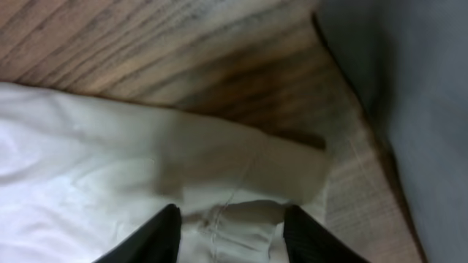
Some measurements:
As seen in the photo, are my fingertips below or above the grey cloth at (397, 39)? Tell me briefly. The fingertips appear below the grey cloth at (397, 39) in the photo.
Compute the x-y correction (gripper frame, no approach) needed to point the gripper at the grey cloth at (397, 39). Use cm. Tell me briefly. Move 5.1 cm right and 6.6 cm up.
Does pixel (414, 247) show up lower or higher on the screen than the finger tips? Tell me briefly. Pixel (414, 247) is lower in the photo.
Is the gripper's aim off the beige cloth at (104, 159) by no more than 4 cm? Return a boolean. False
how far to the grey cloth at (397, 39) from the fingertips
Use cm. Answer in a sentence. The distance separating the grey cloth at (397, 39) from the fingertips is 8.4 cm.
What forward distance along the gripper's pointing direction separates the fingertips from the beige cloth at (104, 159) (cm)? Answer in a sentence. Along the tool axis, the beige cloth at (104, 159) sits beyond the tool tip by 2.0 cm.
